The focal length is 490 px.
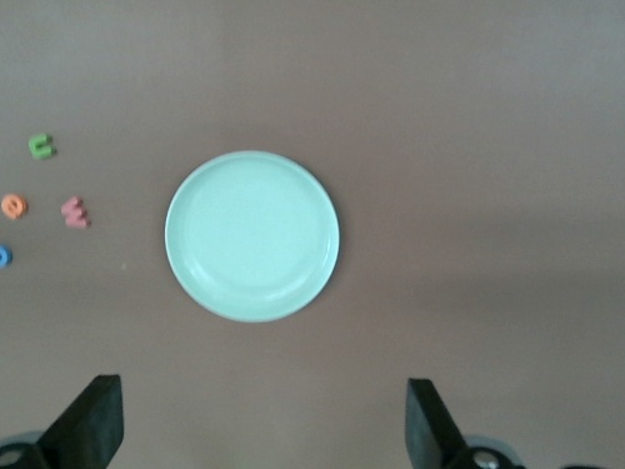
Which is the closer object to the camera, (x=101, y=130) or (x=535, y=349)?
(x=101, y=130)

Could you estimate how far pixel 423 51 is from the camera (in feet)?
1.705

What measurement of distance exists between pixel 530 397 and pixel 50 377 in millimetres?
620

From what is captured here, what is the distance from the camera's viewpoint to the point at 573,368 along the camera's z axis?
61.4 centimetres

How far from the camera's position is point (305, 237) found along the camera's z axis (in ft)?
1.866

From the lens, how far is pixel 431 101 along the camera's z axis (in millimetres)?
534

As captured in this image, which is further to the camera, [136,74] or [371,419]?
[371,419]

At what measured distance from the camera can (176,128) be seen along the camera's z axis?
0.544 m

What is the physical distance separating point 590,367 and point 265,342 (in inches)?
15.98

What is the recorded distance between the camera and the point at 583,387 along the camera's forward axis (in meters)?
0.620

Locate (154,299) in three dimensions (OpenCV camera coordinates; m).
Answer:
(-0.197, 0.080, 0.599)

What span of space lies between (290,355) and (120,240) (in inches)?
9.97

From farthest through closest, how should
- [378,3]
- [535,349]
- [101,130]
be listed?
[535,349] > [101,130] > [378,3]

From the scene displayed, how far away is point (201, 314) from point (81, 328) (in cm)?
15.7

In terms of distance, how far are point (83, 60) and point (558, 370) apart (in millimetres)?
678

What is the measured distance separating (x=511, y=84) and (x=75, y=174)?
508mm

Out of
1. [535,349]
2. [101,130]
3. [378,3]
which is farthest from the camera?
[535,349]

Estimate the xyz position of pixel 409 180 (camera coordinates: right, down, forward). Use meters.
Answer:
(0.111, -0.062, 0.557)

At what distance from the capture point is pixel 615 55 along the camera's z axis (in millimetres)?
519

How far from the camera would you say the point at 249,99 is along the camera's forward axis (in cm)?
53.5

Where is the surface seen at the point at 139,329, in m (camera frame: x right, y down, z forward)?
(-0.219, 0.120, 0.610)

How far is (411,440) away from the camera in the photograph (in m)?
0.144

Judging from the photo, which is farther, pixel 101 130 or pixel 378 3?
pixel 101 130
